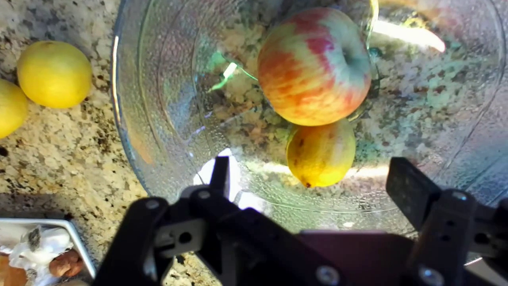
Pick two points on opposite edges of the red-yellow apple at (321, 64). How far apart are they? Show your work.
Actual span ≈ 7.8 cm
Edge pixels: (260, 84), (366, 50)
Span in the image = √((366 - 260)² + (84 - 50)²) = 111 px
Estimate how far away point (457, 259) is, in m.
0.075
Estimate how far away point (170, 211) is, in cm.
11.1
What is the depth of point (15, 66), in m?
0.304
